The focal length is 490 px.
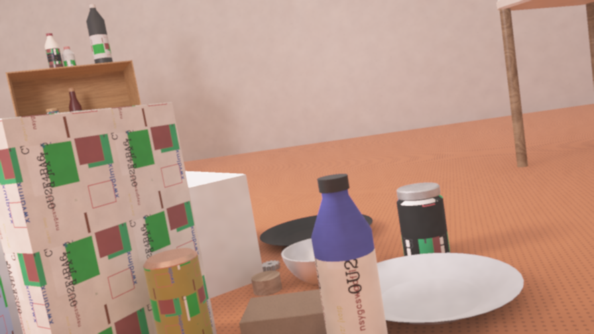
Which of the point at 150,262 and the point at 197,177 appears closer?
the point at 150,262

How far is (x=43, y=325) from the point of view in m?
0.429

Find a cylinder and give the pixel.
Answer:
[266,283]

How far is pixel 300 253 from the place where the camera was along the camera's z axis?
2.515 feet

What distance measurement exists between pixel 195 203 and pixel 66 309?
291 mm

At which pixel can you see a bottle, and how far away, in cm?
(346,262), 44.7 cm

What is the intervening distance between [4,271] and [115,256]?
0.202 meters

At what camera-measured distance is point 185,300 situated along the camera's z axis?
1.516 feet

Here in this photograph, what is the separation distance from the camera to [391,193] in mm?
1285

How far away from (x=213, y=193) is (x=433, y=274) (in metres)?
0.336

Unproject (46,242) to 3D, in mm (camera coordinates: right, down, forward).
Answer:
(-220, 67, 427)

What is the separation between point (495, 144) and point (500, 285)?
1.432 metres

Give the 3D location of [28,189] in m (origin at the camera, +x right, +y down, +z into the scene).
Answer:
(-0.230, 0.019, 0.417)

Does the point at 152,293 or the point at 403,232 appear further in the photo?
the point at 403,232

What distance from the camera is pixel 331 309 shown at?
18.20 inches

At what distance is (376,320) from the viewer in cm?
46.0

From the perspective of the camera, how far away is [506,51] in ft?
4.301

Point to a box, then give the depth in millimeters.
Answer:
[284, 314], 530 millimeters

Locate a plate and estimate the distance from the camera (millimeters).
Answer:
(445, 287), 615 millimeters

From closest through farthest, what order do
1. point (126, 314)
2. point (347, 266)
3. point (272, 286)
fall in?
1. point (347, 266)
2. point (126, 314)
3. point (272, 286)

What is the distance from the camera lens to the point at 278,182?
1835 millimetres
